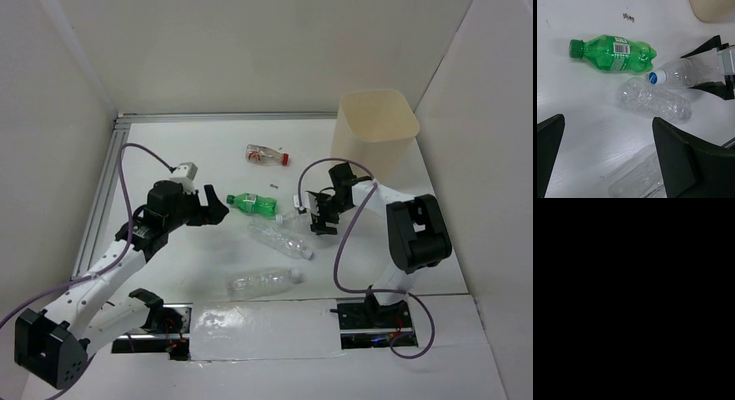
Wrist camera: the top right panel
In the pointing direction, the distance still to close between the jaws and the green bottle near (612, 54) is 15 cm.
